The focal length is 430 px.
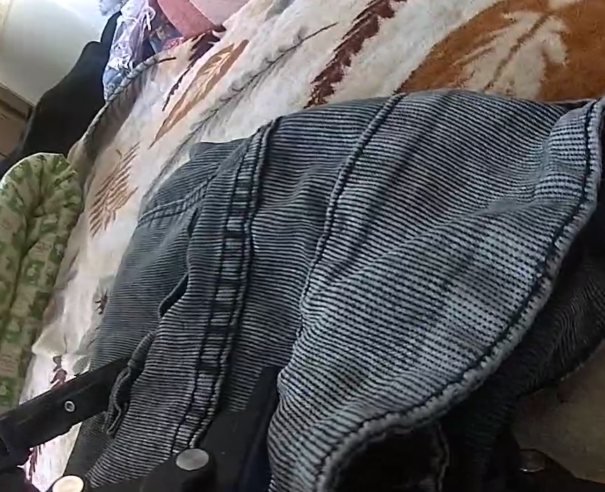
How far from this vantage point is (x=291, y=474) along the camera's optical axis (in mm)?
78

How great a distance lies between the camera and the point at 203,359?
0.141m

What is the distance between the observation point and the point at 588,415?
90 mm

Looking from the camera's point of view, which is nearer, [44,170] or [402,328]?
[402,328]

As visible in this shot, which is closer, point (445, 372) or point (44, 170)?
point (445, 372)

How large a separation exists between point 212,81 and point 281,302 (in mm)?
395

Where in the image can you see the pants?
(383, 249)

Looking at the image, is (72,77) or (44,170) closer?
(44,170)

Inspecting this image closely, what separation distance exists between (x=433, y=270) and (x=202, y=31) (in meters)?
0.638

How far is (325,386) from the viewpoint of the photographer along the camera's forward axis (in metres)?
0.086

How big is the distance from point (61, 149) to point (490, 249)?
0.870m

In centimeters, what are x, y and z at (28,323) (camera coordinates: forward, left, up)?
(56.0, 42.8, -11.1)

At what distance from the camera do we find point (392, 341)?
0.279 feet

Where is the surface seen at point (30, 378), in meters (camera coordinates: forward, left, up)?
(0.496, 0.388, -0.176)

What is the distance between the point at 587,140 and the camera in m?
0.078

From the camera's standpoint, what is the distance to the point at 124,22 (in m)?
0.675

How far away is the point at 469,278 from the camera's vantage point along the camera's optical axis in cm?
8.3

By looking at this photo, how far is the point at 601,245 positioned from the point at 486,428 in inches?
2.12
